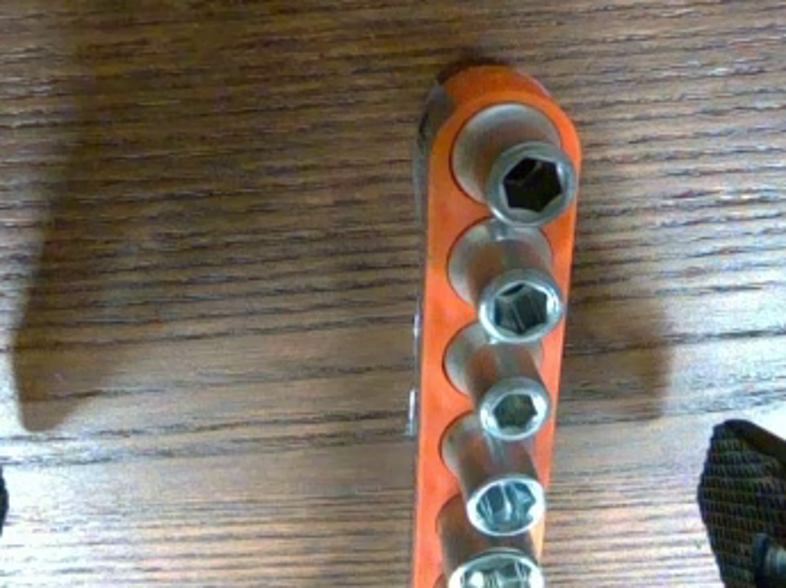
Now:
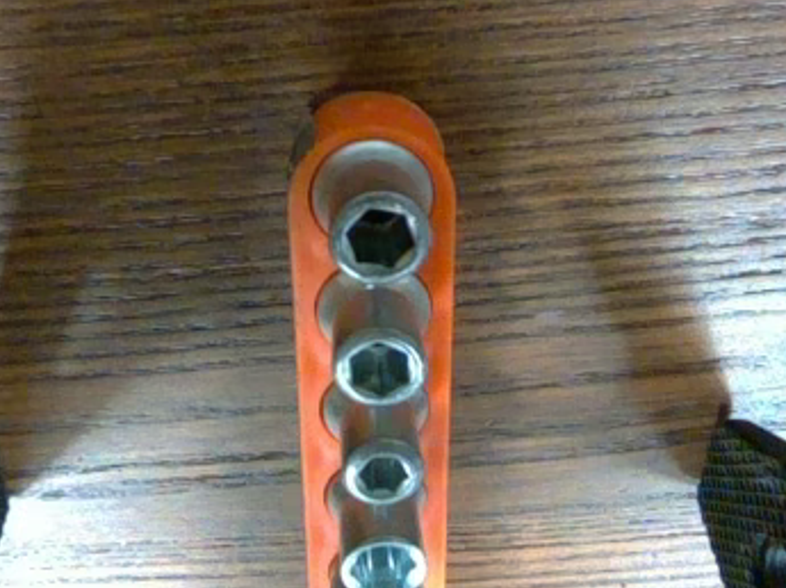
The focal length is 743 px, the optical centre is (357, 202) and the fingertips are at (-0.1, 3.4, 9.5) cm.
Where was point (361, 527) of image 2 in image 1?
[482, 467]
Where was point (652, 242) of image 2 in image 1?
[742, 209]
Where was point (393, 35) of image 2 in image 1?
[516, 14]
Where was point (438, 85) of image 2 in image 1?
[554, 60]
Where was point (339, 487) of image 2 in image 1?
[462, 428]
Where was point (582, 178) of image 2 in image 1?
[681, 149]
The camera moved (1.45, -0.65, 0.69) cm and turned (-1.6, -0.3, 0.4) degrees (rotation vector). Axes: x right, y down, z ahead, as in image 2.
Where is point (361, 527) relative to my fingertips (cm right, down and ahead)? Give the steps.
In image 1: (482, 467)
Lens distortion: small
Without the rotation = (482, 467) rotated by (1.6, 0.3, -0.4) degrees = (487, 443)
Disparity in x = 487 - 361 = 126 px
Pixels from centre = 487 - 357 = 130 px
Depth = (focal length * move right - pixels from centre * move ahead) / disparity = (743 * 1.45 - 130 * 0.69) / 126 = (1077.35 - 89.7) / 126 = 987.65 / 126 = 7.8 cm
Right of the camera = (x - centre x) * depth / focal length = (361 - 357) * 7.8 / 743 = 0.0 cm
Down from the camera = (y - centre y) * depth / focal length = (527 - 202) * 7.8 / 743 = 3.4 cm
Offset = (right, down, depth) - fingertips = (0.0, 3.4, 7.8) - (-0.1, 3.4, 9.5) = (0.1, 0.0, -1.7) cm
Between the fingers? yes
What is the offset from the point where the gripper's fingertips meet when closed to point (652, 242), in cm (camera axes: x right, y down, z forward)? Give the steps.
In image 1: (742, 209)
Lens distortion: small
Without the rotation = (742, 209) rotated by (1.6, 0.3, -0.4) degrees = (747, 186)
Disparity in x = 747 - 652 = 95 px
Pixels from centre = 747 - 357 = 390 px
Depth = (focal length * move right - pixels from centre * move ahead) / disparity = (743 * 1.45 - 390 * 0.69) / 95 = (1077.35 - 269.1) / 95 = 808.25 / 95 = 8.5 cm
Right of the camera = (x - centre x) * depth / focal length = (652 - 357) * 8.5 / 743 = 3.4 cm
Down from the camera = (y - centre y) * depth / focal length = (242 - 202) * 8.5 / 743 = 0.5 cm
Offset = (right, down, depth) - fingertips = (3.4, 0.5, 8.5) - (-0.1, 3.4, 9.5) = (3.5, -2.9, -1.0) cm
Between the fingers? no
